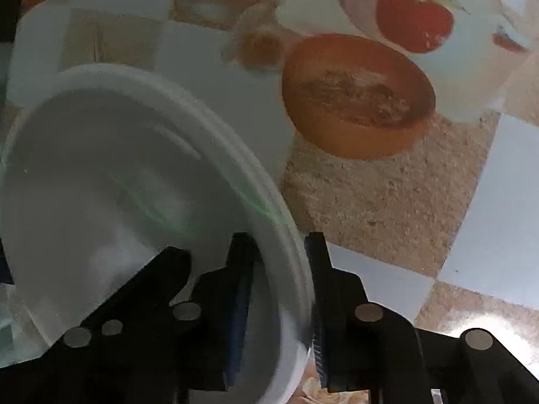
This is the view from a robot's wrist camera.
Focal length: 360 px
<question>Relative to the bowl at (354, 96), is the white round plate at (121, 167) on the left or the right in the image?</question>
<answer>Left</answer>
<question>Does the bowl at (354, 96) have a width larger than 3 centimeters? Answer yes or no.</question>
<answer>Yes</answer>
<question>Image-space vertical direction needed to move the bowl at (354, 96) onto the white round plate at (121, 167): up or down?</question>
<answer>Down</answer>
